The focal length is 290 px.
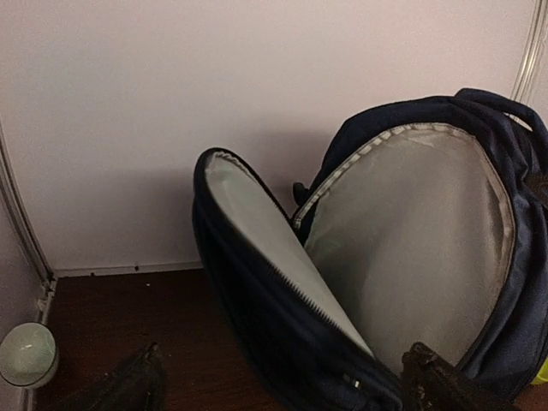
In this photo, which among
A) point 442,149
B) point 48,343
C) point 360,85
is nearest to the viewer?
point 442,149

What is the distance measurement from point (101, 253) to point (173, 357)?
0.873 ft

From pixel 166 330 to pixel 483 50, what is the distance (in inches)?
36.00

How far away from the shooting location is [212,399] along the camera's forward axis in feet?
1.160

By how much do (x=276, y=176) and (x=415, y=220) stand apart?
338 millimetres

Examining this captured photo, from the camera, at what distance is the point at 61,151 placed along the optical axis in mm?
373

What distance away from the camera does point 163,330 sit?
1.422ft

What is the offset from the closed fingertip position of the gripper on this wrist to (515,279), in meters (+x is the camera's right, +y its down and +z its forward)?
(0.162, -0.007, 0.059)

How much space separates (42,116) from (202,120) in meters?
0.273

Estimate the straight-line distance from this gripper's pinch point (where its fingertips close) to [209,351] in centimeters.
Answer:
38.6

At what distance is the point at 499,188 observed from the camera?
0.180 m

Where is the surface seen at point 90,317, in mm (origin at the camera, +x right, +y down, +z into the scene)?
(-339, 183, 413)

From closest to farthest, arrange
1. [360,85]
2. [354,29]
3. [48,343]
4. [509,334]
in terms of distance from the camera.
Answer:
1. [509,334]
2. [48,343]
3. [354,29]
4. [360,85]

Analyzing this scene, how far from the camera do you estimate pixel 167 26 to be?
0.334 metres

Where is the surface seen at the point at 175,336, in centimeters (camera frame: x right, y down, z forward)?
(-17.7, 20.3, 42.9)

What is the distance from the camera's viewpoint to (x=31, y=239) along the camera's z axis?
1.354 feet

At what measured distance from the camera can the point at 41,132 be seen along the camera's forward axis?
342 mm

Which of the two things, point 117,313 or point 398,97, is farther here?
point 398,97

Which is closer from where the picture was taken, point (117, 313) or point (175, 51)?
point (175, 51)

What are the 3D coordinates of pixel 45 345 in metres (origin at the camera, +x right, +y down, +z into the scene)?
(-0.353, 0.197, 0.301)

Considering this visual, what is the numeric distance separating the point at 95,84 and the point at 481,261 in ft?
1.696

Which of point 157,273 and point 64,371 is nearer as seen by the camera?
point 64,371

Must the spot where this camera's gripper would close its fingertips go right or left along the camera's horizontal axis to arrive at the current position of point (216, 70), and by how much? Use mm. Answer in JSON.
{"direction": "left", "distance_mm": 101}

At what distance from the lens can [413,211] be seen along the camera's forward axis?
0.240m

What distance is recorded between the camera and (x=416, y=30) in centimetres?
44.3

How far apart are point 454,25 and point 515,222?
54.3 cm

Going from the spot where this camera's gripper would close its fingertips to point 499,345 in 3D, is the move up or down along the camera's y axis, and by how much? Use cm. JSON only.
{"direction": "down", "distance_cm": 3.8}
